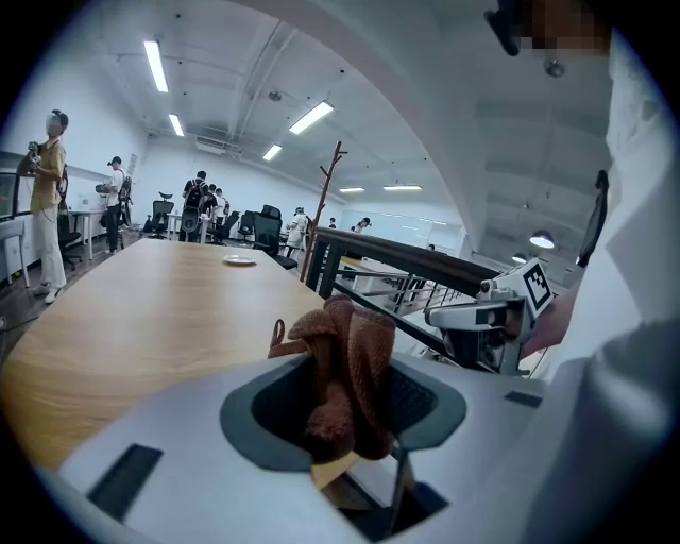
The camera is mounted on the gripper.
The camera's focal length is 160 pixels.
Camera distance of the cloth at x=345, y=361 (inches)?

about 3.6 in

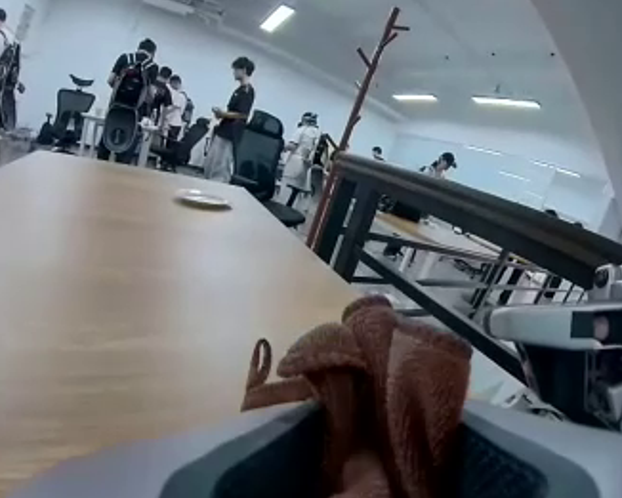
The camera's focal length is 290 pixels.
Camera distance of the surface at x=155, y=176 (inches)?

about 37.5 in

